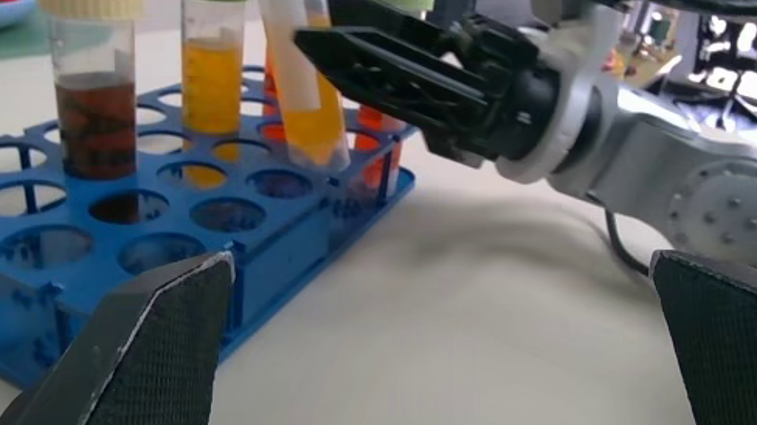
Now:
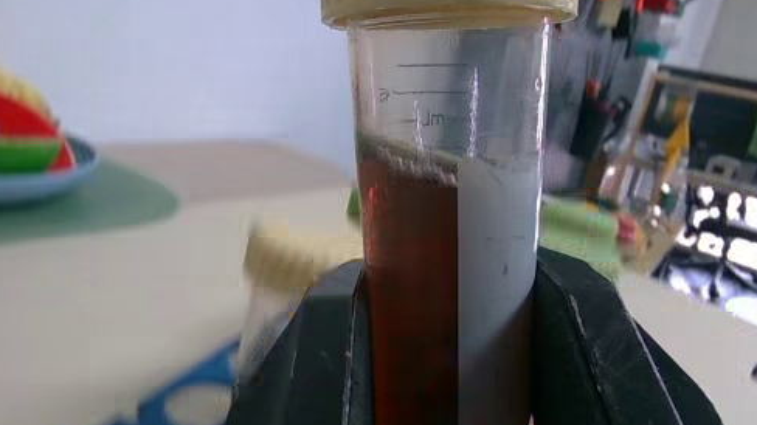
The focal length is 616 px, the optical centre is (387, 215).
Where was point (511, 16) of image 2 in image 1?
moved
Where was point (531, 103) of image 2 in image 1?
moved
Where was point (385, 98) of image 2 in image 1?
moved
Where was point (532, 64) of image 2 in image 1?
moved
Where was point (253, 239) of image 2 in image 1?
out of view
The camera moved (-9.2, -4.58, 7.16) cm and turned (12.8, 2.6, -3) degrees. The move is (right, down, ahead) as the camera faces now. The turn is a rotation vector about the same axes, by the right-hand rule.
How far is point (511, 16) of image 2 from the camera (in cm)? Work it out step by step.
Match in image 1: it moved, so can't triangulate
Estimated depth ~ 7.3 cm
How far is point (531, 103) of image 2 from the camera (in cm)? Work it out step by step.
Match in image 1: it moved, so can't triangulate
Estimated depth ~ 7.8 cm
